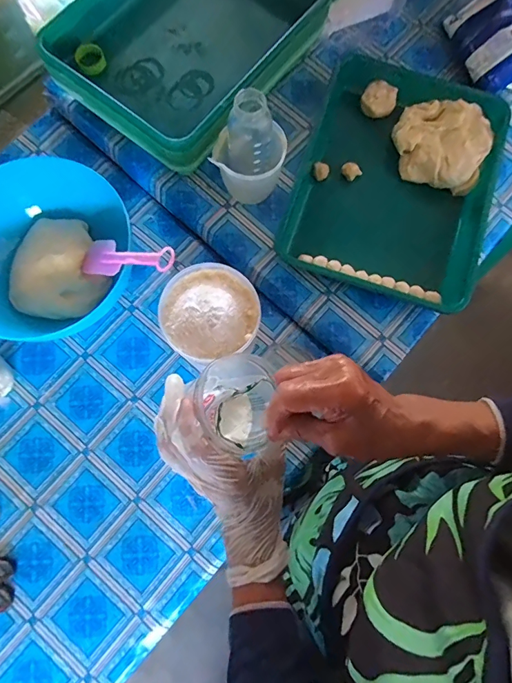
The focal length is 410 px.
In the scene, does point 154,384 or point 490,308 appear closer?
point 154,384

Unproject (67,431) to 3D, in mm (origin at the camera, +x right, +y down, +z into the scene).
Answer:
(-263, 125, 569)

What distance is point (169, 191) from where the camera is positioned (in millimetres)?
606

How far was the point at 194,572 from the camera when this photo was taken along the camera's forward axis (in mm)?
536

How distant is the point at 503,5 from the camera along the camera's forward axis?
0.610 m

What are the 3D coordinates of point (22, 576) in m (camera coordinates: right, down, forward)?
(-0.300, 0.301, 0.525)

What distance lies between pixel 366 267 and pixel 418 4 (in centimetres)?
45.3

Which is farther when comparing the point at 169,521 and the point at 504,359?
the point at 504,359

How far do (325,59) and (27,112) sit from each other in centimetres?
97.3

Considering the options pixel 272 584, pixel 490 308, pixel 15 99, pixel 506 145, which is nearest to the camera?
pixel 272 584

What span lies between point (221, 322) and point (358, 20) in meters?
0.561

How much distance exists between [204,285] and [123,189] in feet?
0.859

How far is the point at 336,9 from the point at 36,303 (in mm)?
639

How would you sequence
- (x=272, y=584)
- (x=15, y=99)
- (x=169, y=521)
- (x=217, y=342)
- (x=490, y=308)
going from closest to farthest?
1. (x=272, y=584)
2. (x=217, y=342)
3. (x=169, y=521)
4. (x=15, y=99)
5. (x=490, y=308)

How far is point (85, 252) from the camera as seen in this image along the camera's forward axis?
56.5 cm

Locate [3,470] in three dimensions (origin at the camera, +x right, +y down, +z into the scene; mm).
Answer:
(-342, 174, 553)

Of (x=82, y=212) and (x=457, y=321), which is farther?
(x=457, y=321)

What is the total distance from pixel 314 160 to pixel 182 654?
3.897 feet

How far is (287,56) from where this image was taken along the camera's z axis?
2.054 ft

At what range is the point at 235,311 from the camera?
1.653 ft

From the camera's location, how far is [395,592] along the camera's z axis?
0.734 ft

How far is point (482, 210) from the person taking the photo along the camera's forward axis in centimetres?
58.3

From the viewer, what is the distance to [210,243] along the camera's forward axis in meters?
0.617
